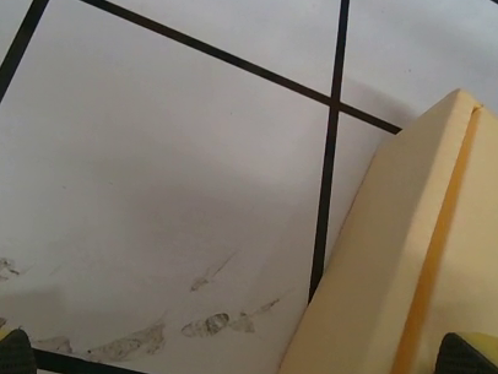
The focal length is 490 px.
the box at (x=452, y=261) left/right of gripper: right
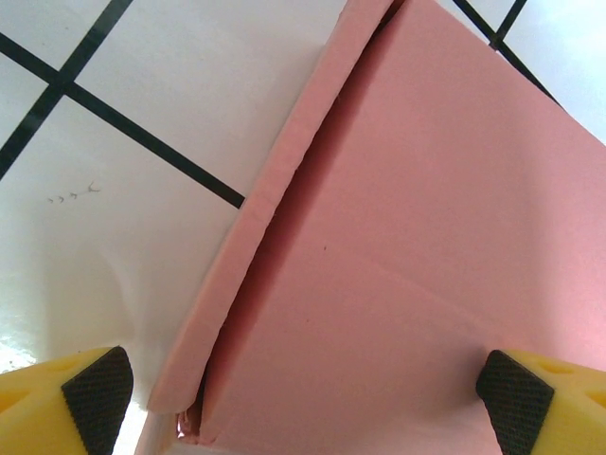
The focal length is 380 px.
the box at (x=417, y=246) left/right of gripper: right
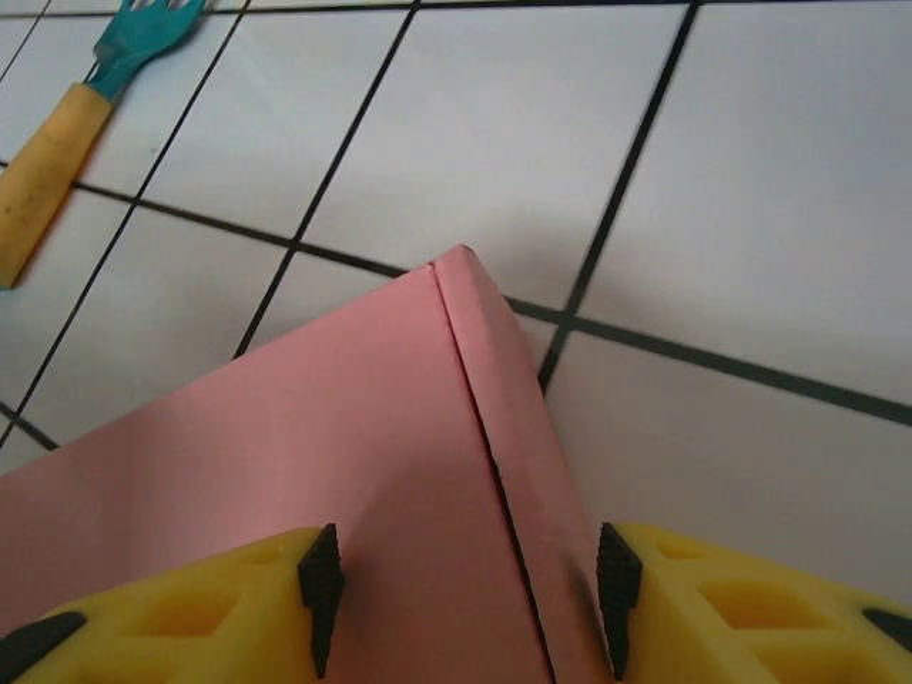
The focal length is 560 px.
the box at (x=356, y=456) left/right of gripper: left
